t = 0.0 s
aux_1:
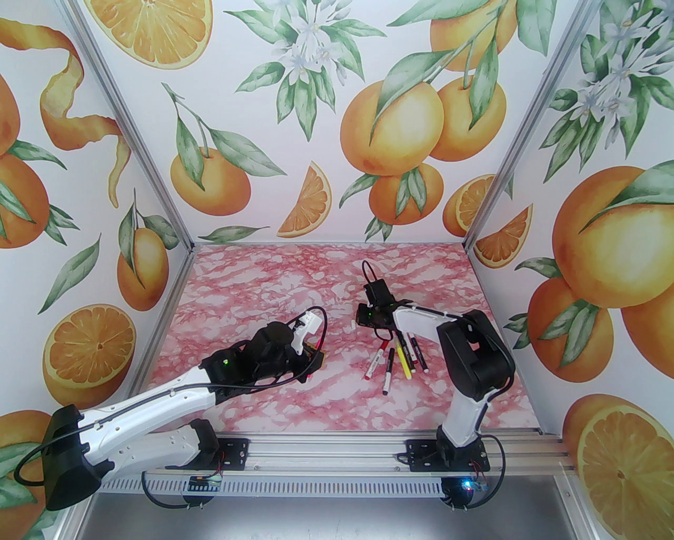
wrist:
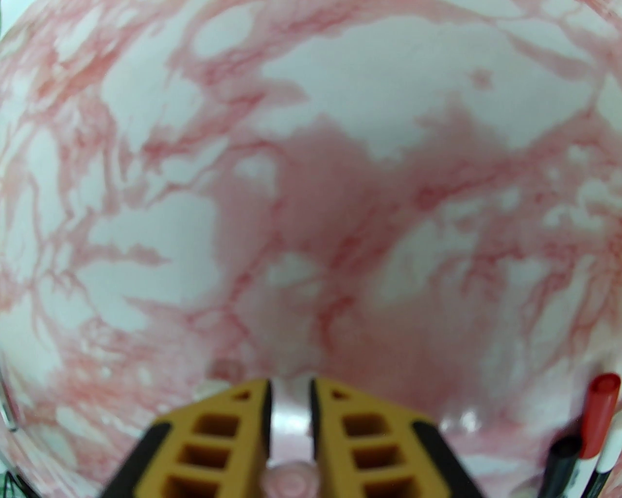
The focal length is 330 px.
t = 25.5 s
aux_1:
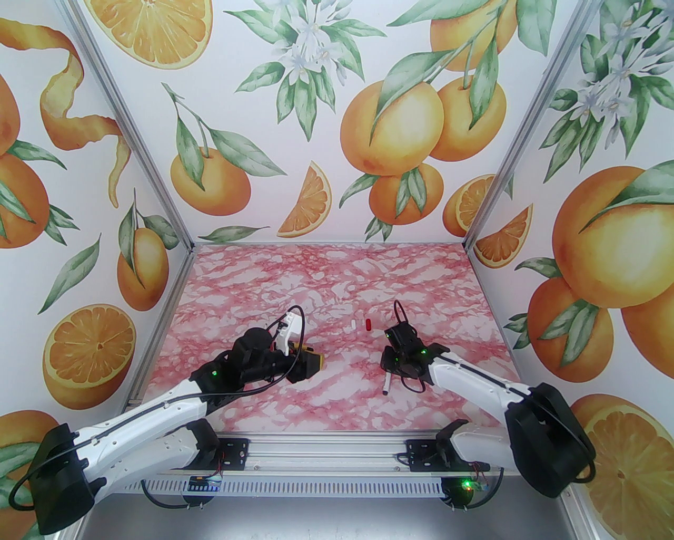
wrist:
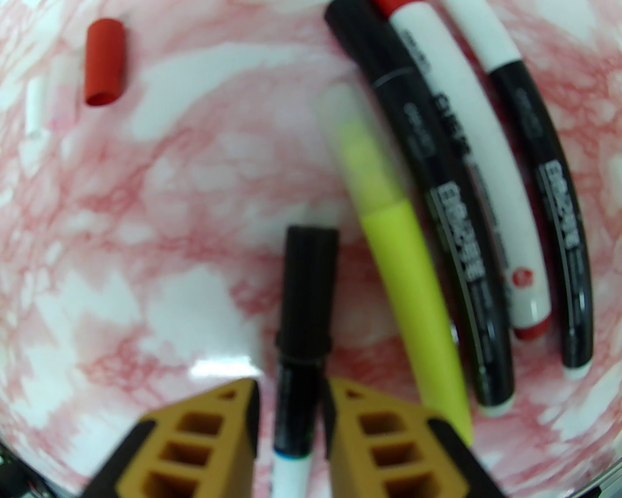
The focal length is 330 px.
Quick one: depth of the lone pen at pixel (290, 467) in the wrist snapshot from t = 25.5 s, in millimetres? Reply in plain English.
Estimated at 94 millimetres.
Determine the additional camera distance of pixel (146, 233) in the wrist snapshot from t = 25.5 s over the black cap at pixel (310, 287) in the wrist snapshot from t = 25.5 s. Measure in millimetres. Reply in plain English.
About 22 millimetres further away.
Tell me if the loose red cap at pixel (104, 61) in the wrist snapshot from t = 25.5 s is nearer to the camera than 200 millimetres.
yes
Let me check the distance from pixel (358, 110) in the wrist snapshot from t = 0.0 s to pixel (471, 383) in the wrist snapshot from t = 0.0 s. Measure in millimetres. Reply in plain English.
My estimate is 99 millimetres.
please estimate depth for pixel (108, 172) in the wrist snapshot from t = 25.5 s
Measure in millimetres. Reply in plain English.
It's roughly 112 millimetres from the lens.
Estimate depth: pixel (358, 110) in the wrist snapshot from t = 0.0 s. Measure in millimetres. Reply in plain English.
Somewhere near 99 millimetres.
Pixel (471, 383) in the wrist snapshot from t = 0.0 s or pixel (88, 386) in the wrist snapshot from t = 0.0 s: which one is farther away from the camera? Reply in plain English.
Farther: pixel (88, 386) in the wrist snapshot from t = 0.0 s
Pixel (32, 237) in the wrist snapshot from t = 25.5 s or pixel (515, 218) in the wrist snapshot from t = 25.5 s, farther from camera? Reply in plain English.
Pixel (32, 237) in the wrist snapshot from t = 25.5 s is more distant.
